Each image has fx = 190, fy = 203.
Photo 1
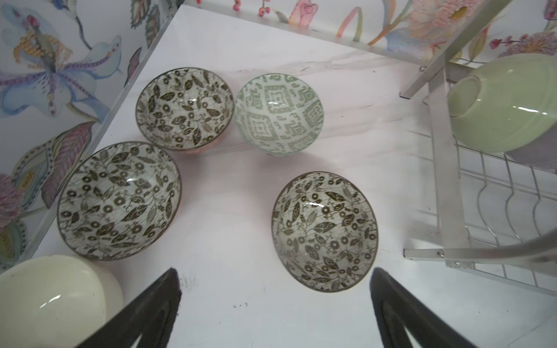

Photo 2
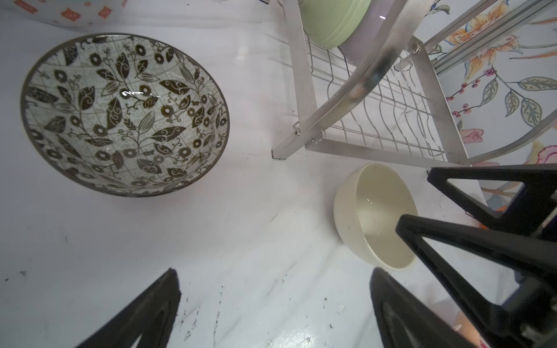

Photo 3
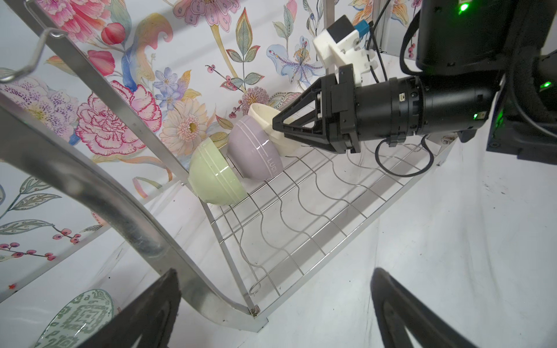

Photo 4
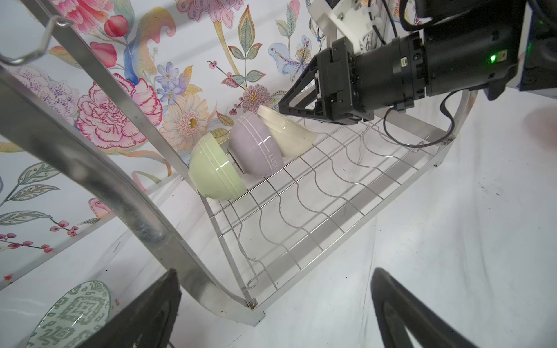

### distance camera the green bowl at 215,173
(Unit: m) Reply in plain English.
Estimated at 0.289 m.

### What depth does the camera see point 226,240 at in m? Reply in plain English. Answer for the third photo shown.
Somewhere near 0.354 m.

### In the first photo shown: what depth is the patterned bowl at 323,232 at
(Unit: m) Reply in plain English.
0.254 m, roughly.

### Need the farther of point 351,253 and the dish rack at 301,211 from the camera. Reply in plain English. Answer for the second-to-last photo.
The dish rack at 301,211 lies farther out.

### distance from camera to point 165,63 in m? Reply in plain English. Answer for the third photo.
Maybe 0.400 m.

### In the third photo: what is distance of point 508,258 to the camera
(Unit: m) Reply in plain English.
Point 508,258 sits about 0.244 m away.

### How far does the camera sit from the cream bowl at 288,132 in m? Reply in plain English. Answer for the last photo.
Roughly 0.330 m from the viewpoint.

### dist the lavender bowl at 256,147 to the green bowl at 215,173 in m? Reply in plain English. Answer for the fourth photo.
Just about 0.071 m.

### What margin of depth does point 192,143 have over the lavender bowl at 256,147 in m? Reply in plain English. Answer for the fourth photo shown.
By about 0.213 m.

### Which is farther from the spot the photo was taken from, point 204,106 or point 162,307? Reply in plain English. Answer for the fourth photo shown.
Point 204,106, it's more distant.

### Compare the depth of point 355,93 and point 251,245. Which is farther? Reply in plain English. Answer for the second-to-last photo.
Point 251,245, by depth.

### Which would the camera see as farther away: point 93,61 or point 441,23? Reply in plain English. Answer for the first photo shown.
Farther: point 441,23

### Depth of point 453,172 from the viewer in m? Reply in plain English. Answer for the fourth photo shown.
The camera is 0.331 m from point 453,172.

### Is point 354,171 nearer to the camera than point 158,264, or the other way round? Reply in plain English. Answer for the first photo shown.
Going with point 158,264.

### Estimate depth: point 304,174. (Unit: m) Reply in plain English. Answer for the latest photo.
It's about 0.396 m away.

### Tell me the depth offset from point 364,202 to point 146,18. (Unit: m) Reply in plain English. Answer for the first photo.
Roughly 0.159 m farther from the camera.

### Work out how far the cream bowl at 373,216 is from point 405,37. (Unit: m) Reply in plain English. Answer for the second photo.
I get 0.223 m.

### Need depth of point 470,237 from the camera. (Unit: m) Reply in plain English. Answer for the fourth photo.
It's 0.270 m away.

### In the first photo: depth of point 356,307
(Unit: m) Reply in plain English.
Its depth is about 0.238 m.

